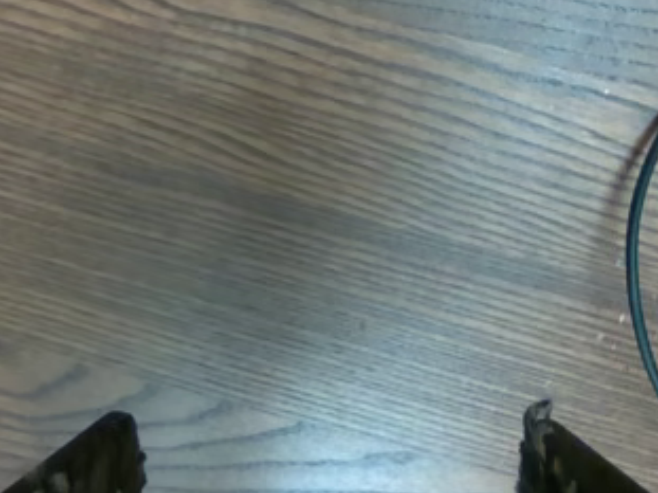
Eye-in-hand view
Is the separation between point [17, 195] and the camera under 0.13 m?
nope
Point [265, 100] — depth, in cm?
25.3
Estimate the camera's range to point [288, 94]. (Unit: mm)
251
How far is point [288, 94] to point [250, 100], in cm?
1.4
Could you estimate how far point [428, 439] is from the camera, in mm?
288
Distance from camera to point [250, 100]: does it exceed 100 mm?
yep
